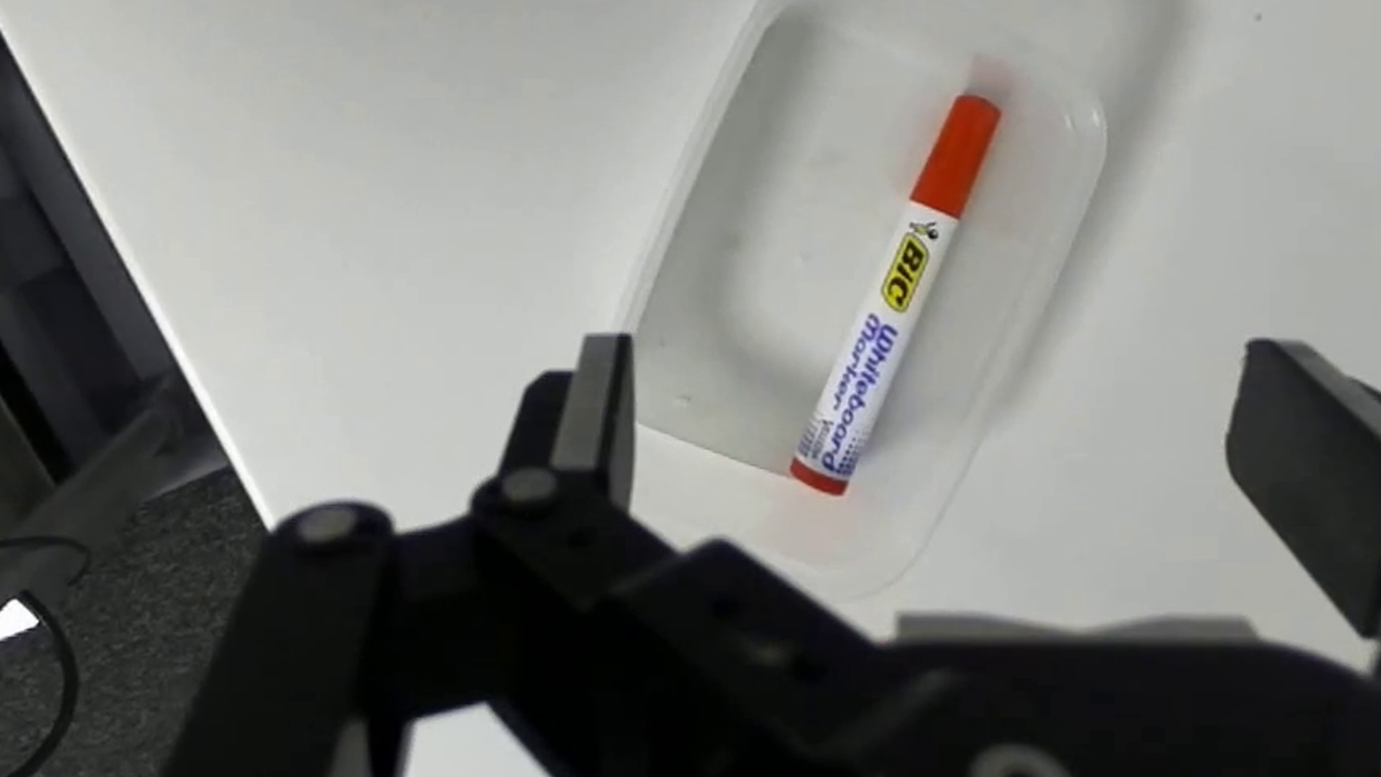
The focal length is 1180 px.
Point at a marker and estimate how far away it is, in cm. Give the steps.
Position in the image: (911, 261)
Opposite edges: (813, 487), (983, 99)
Apparent size = √((983 − 813)² + (487 − 99)²) = 424 px
Real size ≈ 12.9 cm
Distance from the camera = focal length × real size / apparent size = 1180 × 12.9 / 424 = 35.9 cm
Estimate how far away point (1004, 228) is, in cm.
37.8
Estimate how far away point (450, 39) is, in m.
0.340
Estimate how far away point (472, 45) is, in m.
0.342
